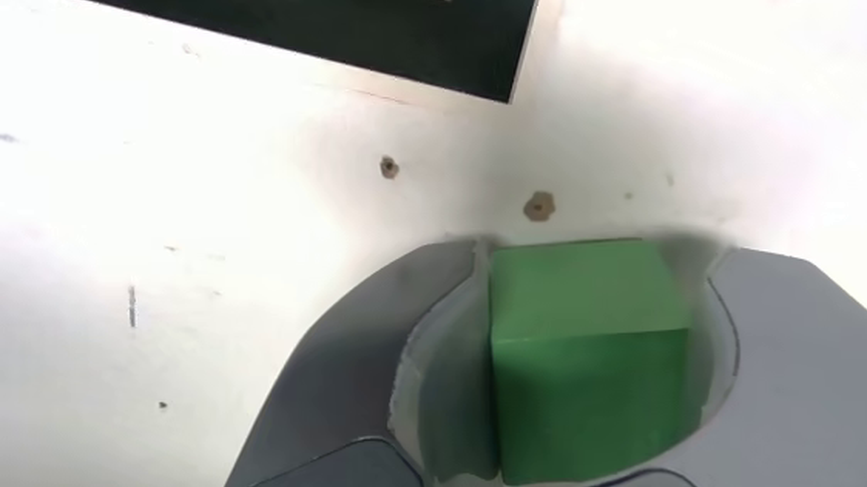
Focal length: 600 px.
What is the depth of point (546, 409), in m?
0.119
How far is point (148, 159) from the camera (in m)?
0.142
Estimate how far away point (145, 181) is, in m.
0.145
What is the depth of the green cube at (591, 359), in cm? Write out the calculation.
Actual size ≈ 3.7 cm
Opposite edges: (492, 366), (685, 354)
Apparent size = √((685 − 492)² + (366 − 354)²) = 193 px
Depth = focal length × actual size / apparent size = 600 × 3.7 / 193 = 11.5 cm
